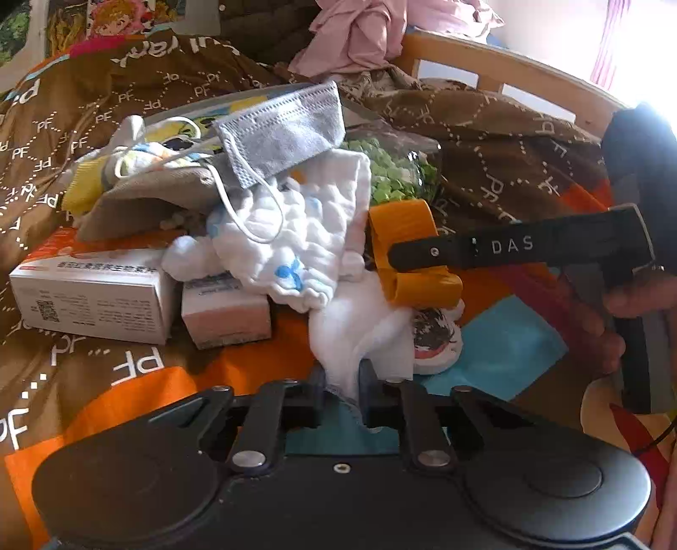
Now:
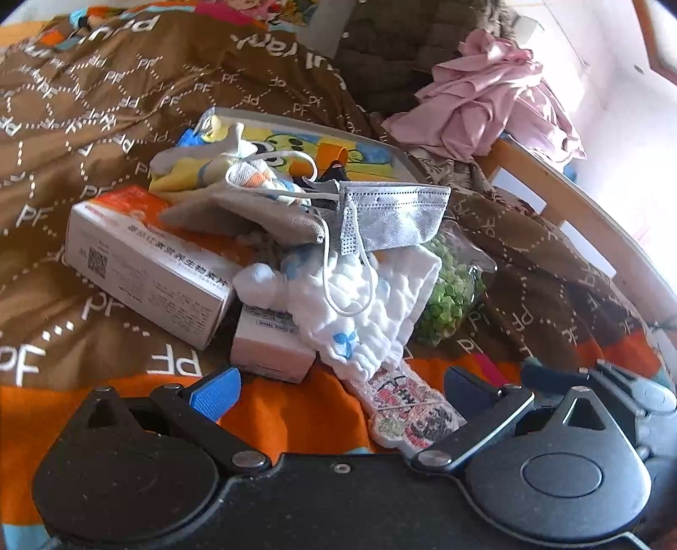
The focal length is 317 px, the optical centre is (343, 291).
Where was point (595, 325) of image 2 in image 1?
[573, 171]
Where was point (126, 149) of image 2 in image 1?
[53, 205]
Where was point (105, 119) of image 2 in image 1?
[24, 190]
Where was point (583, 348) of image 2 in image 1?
[567, 196]
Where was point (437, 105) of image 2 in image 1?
[331, 28]
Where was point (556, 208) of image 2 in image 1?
[489, 76]
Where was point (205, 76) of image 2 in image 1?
[101, 106]
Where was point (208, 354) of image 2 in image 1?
[170, 345]
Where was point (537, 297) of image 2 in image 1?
[499, 162]
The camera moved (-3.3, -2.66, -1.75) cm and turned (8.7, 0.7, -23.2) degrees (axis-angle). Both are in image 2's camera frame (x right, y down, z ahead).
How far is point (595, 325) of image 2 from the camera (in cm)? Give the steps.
Same point in image 1: (573, 171)
Lens distortion: too large to triangulate
Depth by eye ~ 31.1 cm
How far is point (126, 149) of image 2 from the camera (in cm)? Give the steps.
Same point in image 1: (53, 205)
Lens distortion: too large to triangulate
Depth by eye ~ 28.9 cm
